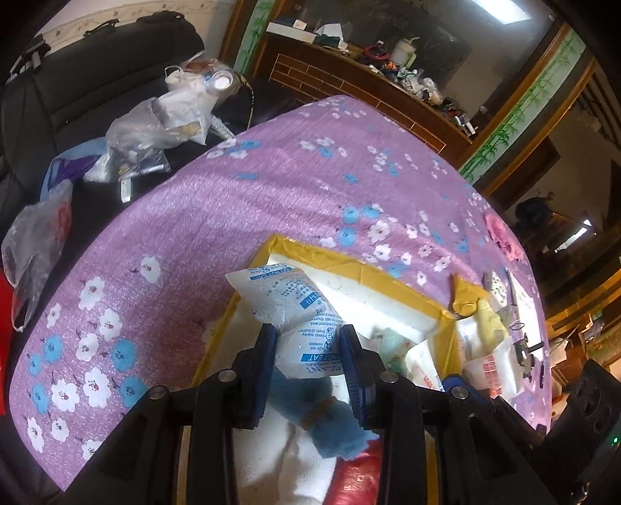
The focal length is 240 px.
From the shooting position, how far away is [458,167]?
101.0 cm

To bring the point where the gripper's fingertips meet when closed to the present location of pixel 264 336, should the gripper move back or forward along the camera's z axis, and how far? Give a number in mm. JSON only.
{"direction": "back", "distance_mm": 27}

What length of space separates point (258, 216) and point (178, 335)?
118 millimetres

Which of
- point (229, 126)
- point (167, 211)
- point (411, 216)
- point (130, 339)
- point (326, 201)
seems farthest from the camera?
point (229, 126)

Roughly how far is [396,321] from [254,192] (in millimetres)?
175

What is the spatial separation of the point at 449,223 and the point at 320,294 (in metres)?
0.377

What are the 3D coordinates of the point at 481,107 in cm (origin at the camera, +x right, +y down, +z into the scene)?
(93.4, -86.3, 79.1)

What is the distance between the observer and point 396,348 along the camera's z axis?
0.554ft

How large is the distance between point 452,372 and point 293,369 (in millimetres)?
154

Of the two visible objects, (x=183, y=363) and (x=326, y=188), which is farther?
(x=326, y=188)

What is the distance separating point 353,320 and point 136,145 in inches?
28.34

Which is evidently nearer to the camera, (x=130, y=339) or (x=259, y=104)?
(x=130, y=339)

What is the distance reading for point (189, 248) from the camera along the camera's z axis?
16.8 centimetres

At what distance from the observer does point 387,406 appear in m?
0.070

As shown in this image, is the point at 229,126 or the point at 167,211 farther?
the point at 229,126

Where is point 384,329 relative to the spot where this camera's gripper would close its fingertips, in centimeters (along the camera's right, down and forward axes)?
(6.9, 2.0, 7.0)

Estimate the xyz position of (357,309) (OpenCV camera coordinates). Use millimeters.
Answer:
(44, 36, 201)

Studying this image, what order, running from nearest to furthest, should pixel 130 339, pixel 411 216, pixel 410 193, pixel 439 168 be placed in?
pixel 130 339
pixel 411 216
pixel 410 193
pixel 439 168

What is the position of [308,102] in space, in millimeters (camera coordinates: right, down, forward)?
(11, -852, 1012)

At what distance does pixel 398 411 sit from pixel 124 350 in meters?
0.156

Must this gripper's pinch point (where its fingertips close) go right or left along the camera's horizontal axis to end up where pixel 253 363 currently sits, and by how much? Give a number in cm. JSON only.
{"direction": "left", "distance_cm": 2.0}

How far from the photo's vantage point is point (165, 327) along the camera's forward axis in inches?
5.33

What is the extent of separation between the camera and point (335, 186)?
0.280m

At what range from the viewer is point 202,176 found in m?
0.189

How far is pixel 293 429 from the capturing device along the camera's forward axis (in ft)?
0.433

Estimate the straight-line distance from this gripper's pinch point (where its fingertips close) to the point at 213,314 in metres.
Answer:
0.069

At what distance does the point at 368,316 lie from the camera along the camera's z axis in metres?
0.202
